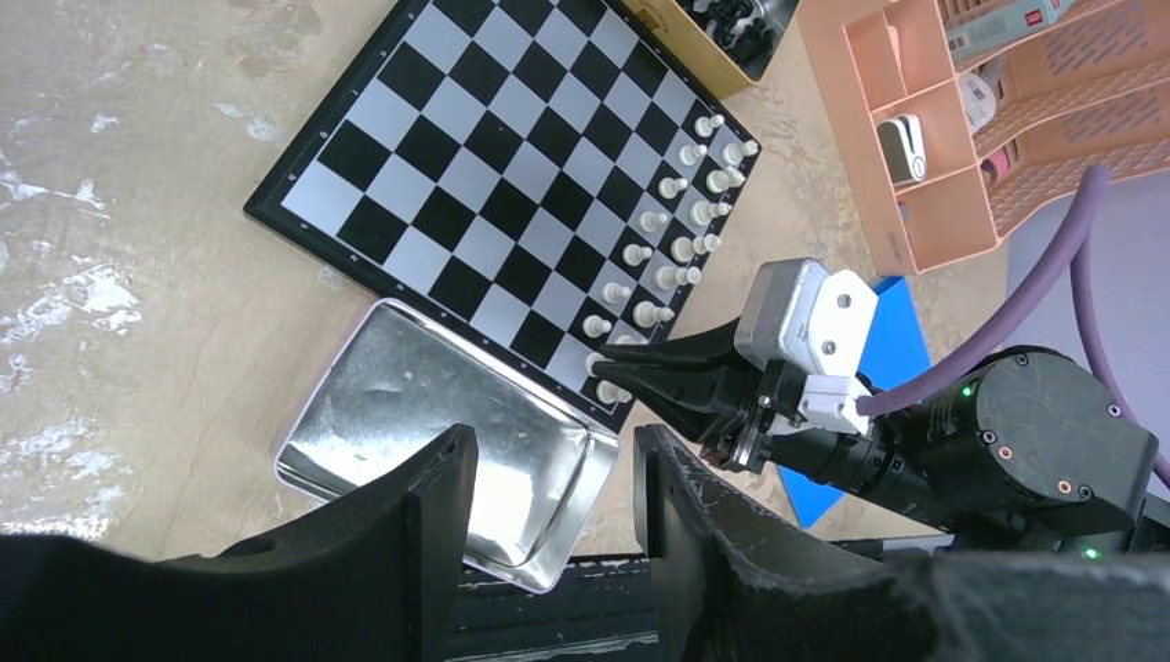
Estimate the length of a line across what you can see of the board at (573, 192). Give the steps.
Physical size ≈ 28.0 cm
Opposite edges: (353, 63), (700, 266)
Size in the image = √((700 − 353)² + (266 − 63)²) = 402 px
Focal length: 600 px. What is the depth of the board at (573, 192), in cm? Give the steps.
Depth = focal length × physical size ÷ size in the image = 600 × 28.0 ÷ 402 = 41.8 cm
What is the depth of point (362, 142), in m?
0.351
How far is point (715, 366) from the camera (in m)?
0.298
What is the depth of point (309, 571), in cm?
6.0
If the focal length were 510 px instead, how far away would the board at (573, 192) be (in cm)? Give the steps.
Depth = focal length × physical size ÷ size in the image = 510 × 28.0 ÷ 402 = 35.5 cm
